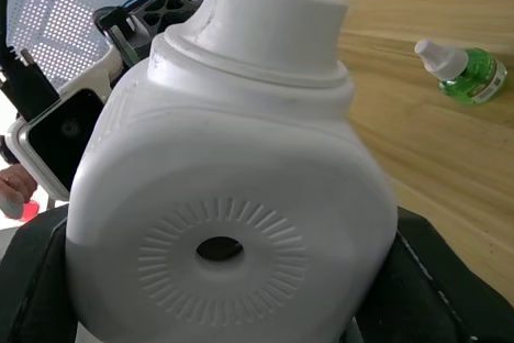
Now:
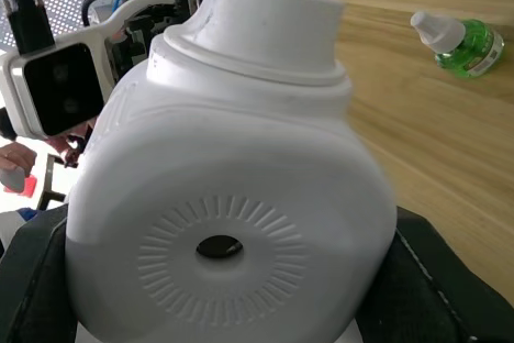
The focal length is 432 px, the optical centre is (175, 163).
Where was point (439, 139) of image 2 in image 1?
[445, 165]
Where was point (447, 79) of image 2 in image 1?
[451, 106]
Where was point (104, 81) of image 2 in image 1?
hidden
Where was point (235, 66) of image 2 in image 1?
moved
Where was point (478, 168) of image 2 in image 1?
[485, 194]
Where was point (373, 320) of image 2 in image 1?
on the gripper
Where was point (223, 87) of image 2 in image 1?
moved
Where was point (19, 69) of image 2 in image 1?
moved
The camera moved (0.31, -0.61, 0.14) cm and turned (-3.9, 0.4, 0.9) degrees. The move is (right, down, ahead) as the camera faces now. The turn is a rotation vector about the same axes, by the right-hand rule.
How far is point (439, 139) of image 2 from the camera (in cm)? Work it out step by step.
Match in image 1: (445, 165)
Lens distortion: small
With the camera's turn undone = (445, 165) rotated by (3.9, -0.4, -0.9) degrees = (441, 131)
Shift in y = 131 − 139 = -8 px, too small to triangulate
Depth ≈ 35.3 cm
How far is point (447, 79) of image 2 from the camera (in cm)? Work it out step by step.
Match in image 1: (451, 106)
Lens distortion: small
With the camera's turn undone = (451, 106) rotated by (3.9, -0.4, -0.9) degrees = (449, 72)
Shift in y = 72 − 79 = -7 px, too small to triangulate
Depth ≈ 36.4 cm
